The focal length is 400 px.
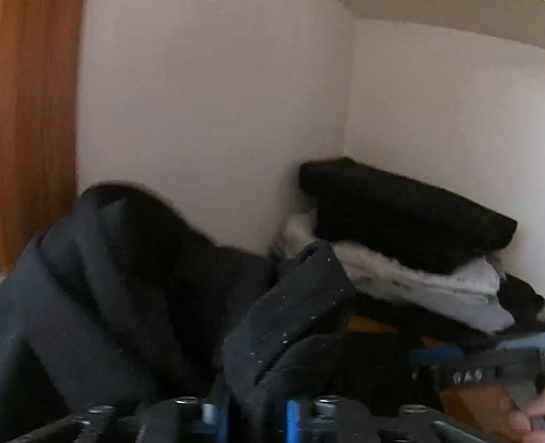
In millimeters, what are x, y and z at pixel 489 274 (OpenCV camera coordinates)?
(295, 61, 472)

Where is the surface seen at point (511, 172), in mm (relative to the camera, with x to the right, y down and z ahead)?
(430, -106, 613)

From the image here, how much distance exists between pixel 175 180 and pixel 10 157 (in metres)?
0.186

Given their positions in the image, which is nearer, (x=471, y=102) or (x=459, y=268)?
(x=459, y=268)

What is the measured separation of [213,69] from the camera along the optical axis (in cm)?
40.4

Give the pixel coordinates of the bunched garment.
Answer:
(122,306)

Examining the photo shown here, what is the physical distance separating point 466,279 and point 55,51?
1.667 ft

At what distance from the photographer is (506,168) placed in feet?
2.020

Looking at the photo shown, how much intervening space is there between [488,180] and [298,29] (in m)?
0.415

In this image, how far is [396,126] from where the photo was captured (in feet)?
2.272

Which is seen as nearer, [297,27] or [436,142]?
[297,27]

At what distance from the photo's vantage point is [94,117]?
0.959ft

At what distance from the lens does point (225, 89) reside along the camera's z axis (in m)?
0.428

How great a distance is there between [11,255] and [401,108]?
0.658 meters

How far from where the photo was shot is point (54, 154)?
25.0 cm

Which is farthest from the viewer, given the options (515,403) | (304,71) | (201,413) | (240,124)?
(304,71)

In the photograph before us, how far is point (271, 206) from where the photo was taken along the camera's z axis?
558mm

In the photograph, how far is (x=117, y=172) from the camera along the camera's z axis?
0.325 metres
